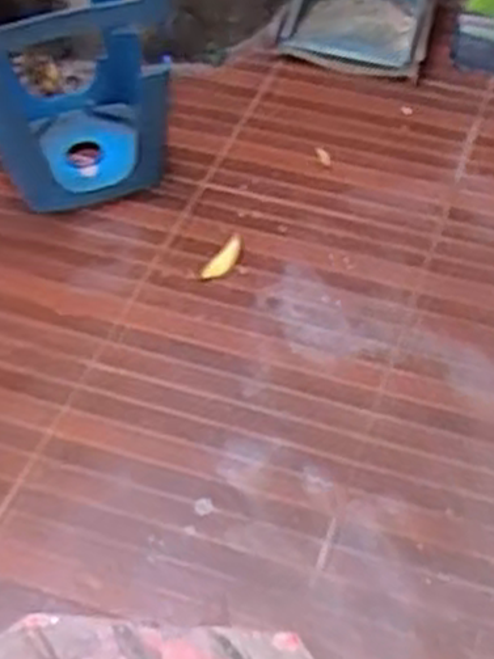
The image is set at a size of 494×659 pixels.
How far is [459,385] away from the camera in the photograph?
1.40m

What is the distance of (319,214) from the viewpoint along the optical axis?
5.337ft

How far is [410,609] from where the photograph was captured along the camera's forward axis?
4.023 ft

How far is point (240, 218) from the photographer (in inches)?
63.50

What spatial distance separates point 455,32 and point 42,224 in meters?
0.81

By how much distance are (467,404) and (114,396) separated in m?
0.48

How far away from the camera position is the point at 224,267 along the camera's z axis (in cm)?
156.1

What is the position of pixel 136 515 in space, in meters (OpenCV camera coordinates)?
(-0.134, 0.228, 1.332)

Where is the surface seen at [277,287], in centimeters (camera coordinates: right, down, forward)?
(4.5, -6.3, 153.6)

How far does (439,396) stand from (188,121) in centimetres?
65.8

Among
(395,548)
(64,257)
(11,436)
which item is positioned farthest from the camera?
(64,257)

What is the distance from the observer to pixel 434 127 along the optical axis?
173.3 centimetres

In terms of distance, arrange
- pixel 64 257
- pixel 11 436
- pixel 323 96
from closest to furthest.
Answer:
pixel 11 436, pixel 64 257, pixel 323 96

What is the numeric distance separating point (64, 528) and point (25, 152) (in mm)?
677

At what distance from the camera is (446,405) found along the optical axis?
139.1cm

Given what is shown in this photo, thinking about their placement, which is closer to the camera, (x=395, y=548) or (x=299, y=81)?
(x=395, y=548)

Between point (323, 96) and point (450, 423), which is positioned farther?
point (323, 96)

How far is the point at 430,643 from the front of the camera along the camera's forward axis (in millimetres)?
1198

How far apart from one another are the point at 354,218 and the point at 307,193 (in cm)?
9.4

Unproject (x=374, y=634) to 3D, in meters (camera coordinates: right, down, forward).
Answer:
(0.147, 0.346, 1.212)

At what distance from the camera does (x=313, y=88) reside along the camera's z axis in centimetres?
180.4

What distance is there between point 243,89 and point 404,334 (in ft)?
1.92

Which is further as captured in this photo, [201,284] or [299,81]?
[299,81]
